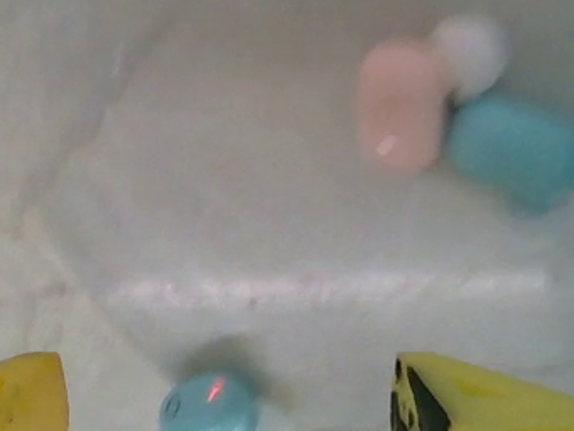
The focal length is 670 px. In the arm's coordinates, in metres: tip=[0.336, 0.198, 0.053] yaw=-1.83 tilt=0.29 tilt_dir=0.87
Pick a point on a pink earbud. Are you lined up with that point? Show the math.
Pink earbud: at (402, 107)
Spot straight below the gripper: (282, 245)
Gap right in the picture ~ 0.021 m
Gap up in the picture ~ 0.034 m
Picture right, in the arm's axes = (cos(yaw), sin(yaw)) = (cos(-1.83), sin(-1.83)) = (-0.256, -0.967)
Picture up, in the arm's axes = (-sin(yaw), cos(yaw)) = (0.967, -0.256)
Move = gap right * picture right + gap up * picture up = 0.021 * (-0.256, -0.967) + 0.034 * (0.967, -0.256) = (0.028, -0.029) m
New position = tip + move = (0.336, 0.198) + (0.028, -0.029) = (0.364, 0.169) m
Length of the move = sqrt(0.028**2 + (-0.029)**2) = 0.040 m
Lined up (within 0.02 m)? 0.040 >= 0.02, so no
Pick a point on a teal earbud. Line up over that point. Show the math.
Teal earbud: at (211, 414)
Spot straight below the gripper: (282, 245)
Gap right in the picture ~ -0.013 m
Gap up in the picture ~ -0.037 m
Picture right, in the arm's axes = (cos(yaw), sin(yaw)) = (cos(-1.83), sin(-1.83)) = (-0.256, -0.967)
Picture up, in the arm's axes = (-sin(yaw), cos(yaw)) = (0.967, -0.256)
Move = gap right * picture right + gap up * picture up = -0.013 * (-0.256, -0.967) + (-0.037) * (0.967, -0.256) = (-0.032, 0.022) m
New position = tip + move = (0.336, 0.198) + (-0.032, 0.022) = (0.304, 0.220) m
Length of the move = sqrt((-0.032)**2 + 0.022**2) = 0.039 m
Lined up already (within 0.02 m)? 0.039 >= 0.02, so no
